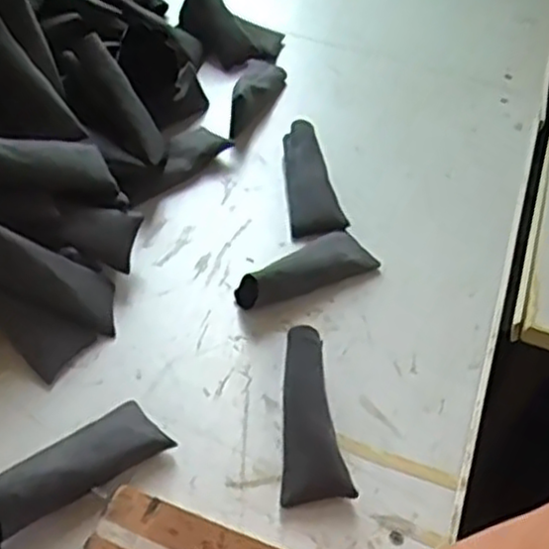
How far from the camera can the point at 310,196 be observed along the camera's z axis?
22.58 inches

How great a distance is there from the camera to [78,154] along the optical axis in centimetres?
51.0

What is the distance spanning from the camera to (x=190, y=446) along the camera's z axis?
1.455ft

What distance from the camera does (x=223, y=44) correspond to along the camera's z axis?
716mm

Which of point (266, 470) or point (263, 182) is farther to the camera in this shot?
point (263, 182)

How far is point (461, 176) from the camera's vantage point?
0.626 metres

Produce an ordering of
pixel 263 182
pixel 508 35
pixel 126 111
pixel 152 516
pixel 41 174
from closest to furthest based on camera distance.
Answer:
pixel 152 516 < pixel 41 174 < pixel 126 111 < pixel 263 182 < pixel 508 35

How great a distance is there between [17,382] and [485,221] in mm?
363

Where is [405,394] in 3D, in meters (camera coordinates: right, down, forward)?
(0.084, 0.077, 0.483)

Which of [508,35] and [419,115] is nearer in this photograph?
[419,115]

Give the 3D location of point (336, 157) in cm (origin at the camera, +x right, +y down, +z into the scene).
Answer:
(5.1, -9.8, 61.8)

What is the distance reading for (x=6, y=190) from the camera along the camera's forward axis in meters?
0.465

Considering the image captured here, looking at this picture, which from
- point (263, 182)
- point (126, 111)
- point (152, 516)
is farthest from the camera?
point (263, 182)

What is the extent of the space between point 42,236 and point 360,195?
24.7cm

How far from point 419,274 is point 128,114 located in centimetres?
24.7

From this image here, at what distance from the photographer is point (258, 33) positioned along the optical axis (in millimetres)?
732

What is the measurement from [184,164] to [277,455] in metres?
0.260

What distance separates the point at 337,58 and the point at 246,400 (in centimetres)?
39.3

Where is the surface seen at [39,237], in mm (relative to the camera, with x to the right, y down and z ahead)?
(-151, -24, 479)

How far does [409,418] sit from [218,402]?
0.120 meters

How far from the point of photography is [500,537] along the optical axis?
0.272 metres

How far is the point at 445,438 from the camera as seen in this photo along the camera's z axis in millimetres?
462
